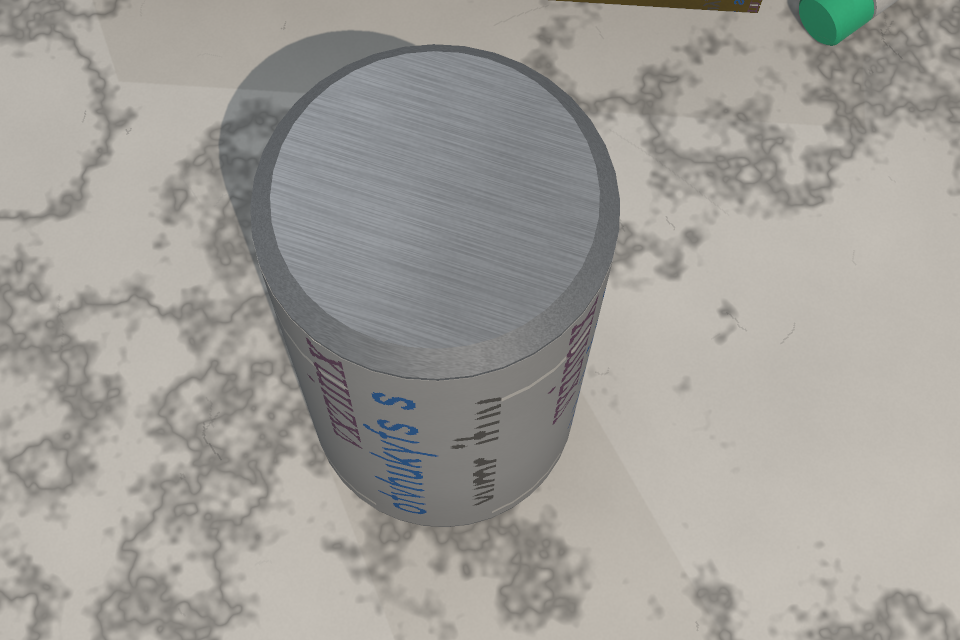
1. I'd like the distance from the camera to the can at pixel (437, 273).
Roughly 24.0cm
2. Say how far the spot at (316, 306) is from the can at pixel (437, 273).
Roughly 2.1cm
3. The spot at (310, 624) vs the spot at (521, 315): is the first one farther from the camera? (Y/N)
Y
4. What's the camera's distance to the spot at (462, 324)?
Roughly 23.7cm
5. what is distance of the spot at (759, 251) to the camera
Roughly 37.6cm
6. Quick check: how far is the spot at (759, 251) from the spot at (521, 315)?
Roughly 15.5cm
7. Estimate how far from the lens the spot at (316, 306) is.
Roughly 23.8cm
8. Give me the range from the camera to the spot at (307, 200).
Roughly 24.5cm
